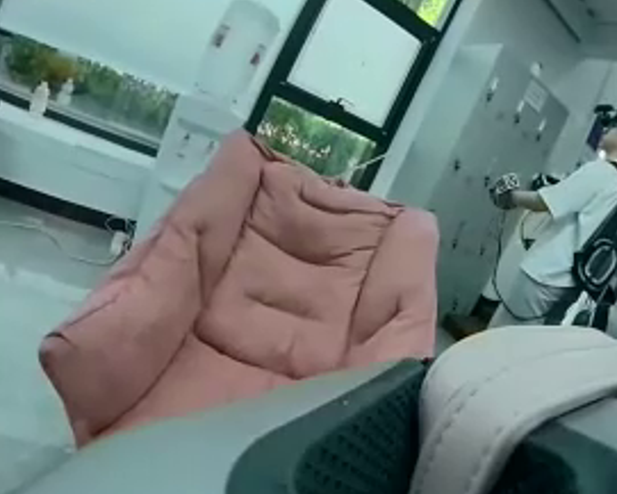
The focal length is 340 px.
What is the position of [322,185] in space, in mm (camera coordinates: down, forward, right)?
(-166, 942, 33)

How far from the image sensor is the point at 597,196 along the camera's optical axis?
0.99m

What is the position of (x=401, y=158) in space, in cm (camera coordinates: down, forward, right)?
(-59.6, 220.8, 60.9)

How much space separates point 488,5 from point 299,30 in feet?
4.44

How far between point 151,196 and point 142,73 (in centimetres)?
84.1

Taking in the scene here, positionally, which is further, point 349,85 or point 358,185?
point 358,185

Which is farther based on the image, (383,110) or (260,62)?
(383,110)

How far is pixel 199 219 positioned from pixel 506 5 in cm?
255.8

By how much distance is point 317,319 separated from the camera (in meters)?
0.88

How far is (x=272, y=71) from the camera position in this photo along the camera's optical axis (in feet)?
6.61

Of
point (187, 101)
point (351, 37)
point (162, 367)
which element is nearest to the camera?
point (162, 367)

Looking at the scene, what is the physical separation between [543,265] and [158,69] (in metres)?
2.25

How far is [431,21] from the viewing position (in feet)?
6.84

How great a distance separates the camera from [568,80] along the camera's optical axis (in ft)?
7.48

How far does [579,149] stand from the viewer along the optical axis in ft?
8.83

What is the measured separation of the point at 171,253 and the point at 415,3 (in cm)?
236.3

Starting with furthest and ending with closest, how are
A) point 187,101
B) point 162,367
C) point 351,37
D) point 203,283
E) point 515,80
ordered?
point 351,37 → point 515,80 → point 187,101 → point 203,283 → point 162,367

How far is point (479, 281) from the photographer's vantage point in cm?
233.3

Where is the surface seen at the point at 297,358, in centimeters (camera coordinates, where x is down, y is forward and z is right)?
(26.3, 83.8, -3.3)

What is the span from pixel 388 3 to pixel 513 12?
3.238 feet

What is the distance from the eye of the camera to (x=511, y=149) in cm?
188.0

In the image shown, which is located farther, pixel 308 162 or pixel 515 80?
pixel 308 162

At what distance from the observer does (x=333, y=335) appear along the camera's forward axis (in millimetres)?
860
